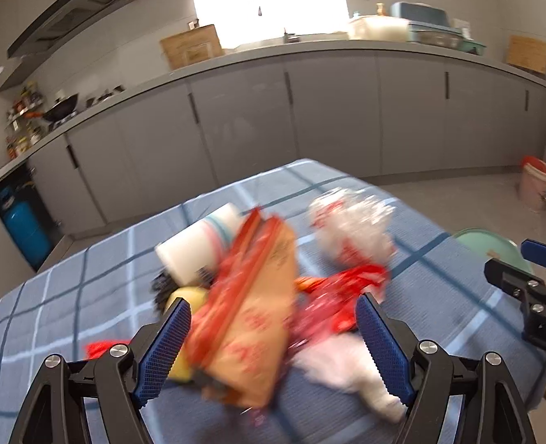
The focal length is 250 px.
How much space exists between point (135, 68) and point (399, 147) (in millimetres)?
1728

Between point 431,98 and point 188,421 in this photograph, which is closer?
point 188,421

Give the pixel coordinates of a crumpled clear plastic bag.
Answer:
(351,225)

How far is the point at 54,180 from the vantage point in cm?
116.5

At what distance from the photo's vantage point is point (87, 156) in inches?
44.10

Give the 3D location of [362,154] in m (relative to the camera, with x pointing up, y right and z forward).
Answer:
(0.338, 0.447, 1.189)

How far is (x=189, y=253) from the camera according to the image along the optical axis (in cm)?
22.9

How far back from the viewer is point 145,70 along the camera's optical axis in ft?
4.39

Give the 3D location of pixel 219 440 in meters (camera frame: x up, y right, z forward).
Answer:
(-0.165, -0.040, 0.137)

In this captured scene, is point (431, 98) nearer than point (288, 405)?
No

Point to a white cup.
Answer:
[200,245]

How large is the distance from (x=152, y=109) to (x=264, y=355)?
1.21 metres

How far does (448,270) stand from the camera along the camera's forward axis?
22.8 centimetres

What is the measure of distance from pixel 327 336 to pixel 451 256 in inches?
7.10

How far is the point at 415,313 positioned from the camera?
0.658 ft

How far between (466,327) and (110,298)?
16.26 inches

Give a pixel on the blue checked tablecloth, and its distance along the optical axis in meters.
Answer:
[101,266], 0.339 meters

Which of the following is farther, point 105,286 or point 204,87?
point 204,87

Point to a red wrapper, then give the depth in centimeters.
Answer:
[336,298], 19.9 centimeters

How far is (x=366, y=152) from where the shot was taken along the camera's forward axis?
1181 millimetres

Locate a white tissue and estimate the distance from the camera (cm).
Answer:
(348, 368), 16.1 cm

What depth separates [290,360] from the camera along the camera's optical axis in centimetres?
17.7
